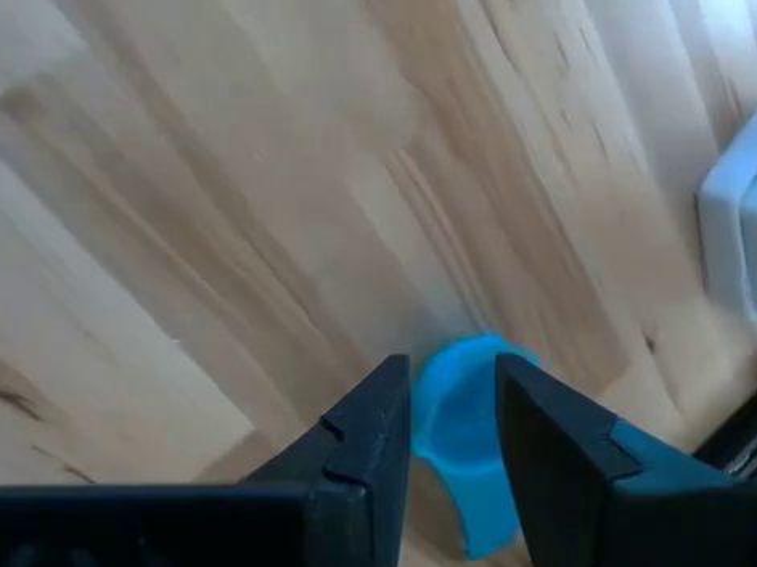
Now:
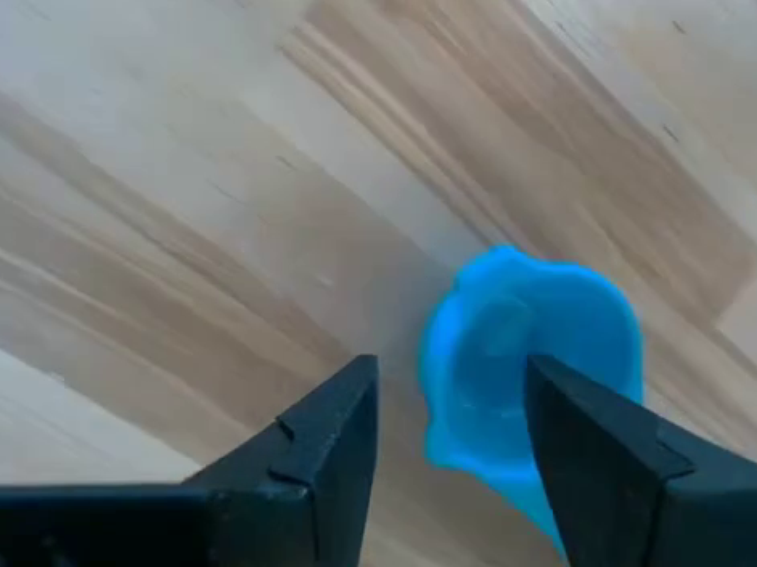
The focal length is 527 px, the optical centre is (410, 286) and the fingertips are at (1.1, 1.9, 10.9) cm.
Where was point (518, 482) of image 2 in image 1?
[469, 479]
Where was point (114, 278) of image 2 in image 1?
[245, 293]
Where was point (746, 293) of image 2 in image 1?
[613, 386]
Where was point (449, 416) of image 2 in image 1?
[434, 431]
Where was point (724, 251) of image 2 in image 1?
[607, 357]
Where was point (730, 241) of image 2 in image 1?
[613, 352]
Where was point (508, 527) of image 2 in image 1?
[453, 528]
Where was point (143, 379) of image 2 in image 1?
[244, 369]
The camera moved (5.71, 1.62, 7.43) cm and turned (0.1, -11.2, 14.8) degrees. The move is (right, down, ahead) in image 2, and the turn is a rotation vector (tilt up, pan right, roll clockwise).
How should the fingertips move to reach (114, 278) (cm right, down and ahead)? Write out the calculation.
Same point in image 1: (245, 293)
Lens distortion: small
With the camera's turn undone = (245, 293) rotated by (-0.1, 11.2, -14.8) degrees = (359, 321)
Shift in x = 359 - 114 = 245 px
Pixels from centre = 359 - 410 = -51 px
Depth = (focal length × move right - pixels from centre × move ahead) / shift = (527 × 5.71 - (-51) × 7.43) / 245 = (3009.17 - (-378.93)) / 245 = 3388.1 / 245 = 13.8 cm
Right of the camera = (x - centre x) × depth / focal length = (114 - 410) × 13.8 / 527 = -7.8 cm
Down from the camera = (y - centre y) × depth / focal length = (278 - 286) × 13.8 / 527 = -0.2 cm
From the fingertips = (right, down, depth) - fingertips = (-7.8, -0.2, 13.8) - (1.1, 1.9, 10.9) = (-8.9, -2.1, 2.9) cm
Between the fingers? no
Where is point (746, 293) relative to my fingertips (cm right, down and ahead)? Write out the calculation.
Same point in image 1: (613, 386)
Lens distortion: small
With the camera's turn undone = (613, 386) rotated by (-0.1, 11.2, -14.8) degrees = (764, 322)
Shift in y = 322 - 293 = 29 px
Pixels from centre = 322 - 286 = 36 px
Depth = (focal length × move down - pixels from centre × move ahead) / shift = (527 × 1.62 - 36 × 7.43) / 29 = (853.74 - 267.48) / 29 = 586.26 / 29 = 20.2 cm
Right of the camera = (x - centre x) × depth / focal length = (746 - 410) × 20.2 / 527 = 12.9 cm
Down from the camera = (y - centre y) × depth / focal length = (293 - 286) × 20.2 / 527 = 0.3 cm
From the fingertips = (right, down, depth) - fingertips = (12.9, 0.3, 20.2) - (1.1, 1.9, 10.9) = (11.8, -1.6, 9.3) cm
Between the fingers? no
